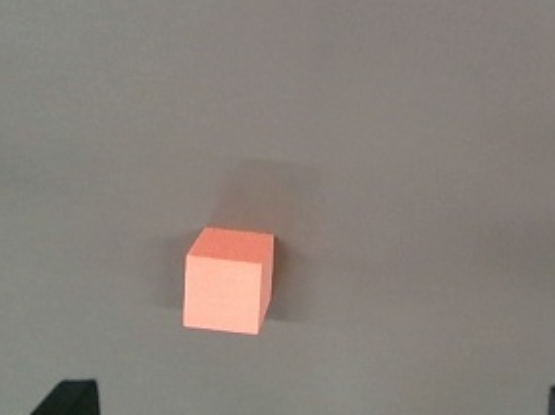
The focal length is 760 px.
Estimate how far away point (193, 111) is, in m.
0.619
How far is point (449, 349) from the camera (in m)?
0.672
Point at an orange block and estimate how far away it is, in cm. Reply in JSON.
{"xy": [229, 262], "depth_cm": 59.2}
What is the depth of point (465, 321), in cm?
66.4
